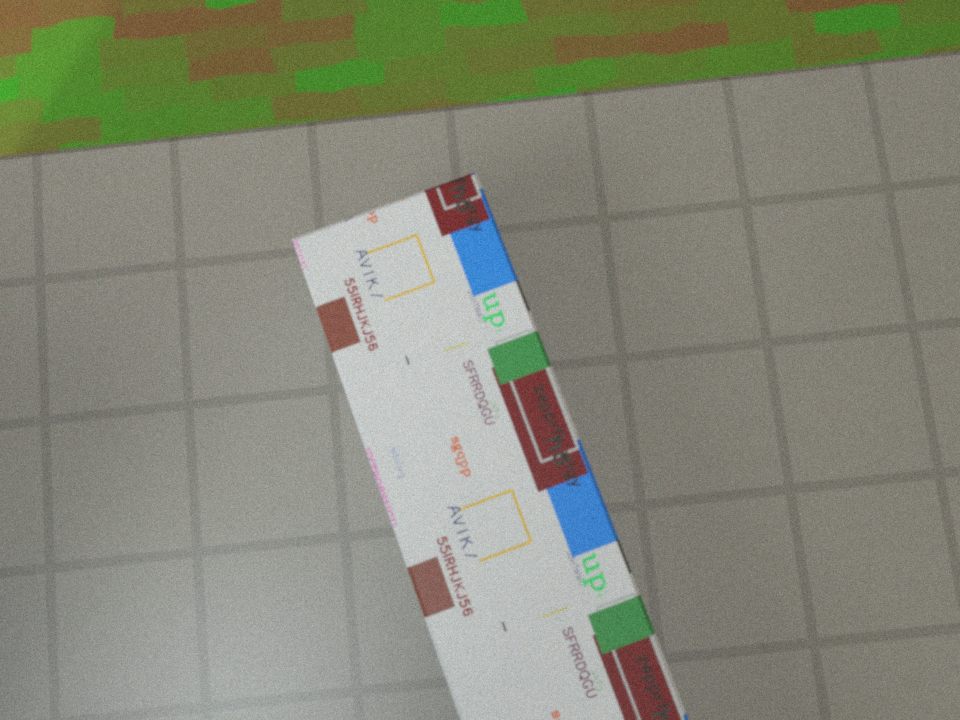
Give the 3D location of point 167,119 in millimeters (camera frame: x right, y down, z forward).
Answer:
(-421, -324, 1184)

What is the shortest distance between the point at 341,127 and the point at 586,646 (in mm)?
145

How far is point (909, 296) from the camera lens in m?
0.22

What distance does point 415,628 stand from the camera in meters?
0.21

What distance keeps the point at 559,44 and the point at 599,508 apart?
1106 millimetres

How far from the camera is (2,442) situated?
8.84 inches

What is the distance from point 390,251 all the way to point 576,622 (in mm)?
87

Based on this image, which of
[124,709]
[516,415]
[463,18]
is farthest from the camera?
[463,18]

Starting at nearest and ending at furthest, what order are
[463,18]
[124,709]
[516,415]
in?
[516,415]
[124,709]
[463,18]

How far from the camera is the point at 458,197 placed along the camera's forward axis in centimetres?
19.3

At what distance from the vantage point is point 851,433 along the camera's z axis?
0.22 metres

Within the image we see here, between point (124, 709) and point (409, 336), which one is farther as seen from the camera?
point (124, 709)

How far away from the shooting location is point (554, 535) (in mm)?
182

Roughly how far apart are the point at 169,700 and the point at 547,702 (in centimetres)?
9.8

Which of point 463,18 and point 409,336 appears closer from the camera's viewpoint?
point 409,336

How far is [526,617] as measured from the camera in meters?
0.18

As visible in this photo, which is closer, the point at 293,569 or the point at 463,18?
the point at 293,569

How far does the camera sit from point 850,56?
1.17 metres

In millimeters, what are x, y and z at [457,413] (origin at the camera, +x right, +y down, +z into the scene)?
(-5, 11, 186)

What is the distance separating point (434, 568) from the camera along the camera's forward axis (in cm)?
18.1

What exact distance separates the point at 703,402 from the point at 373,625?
99 millimetres

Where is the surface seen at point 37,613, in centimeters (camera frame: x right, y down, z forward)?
(-11.0, 6.3, 21.8)

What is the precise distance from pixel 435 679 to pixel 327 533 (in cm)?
4.4
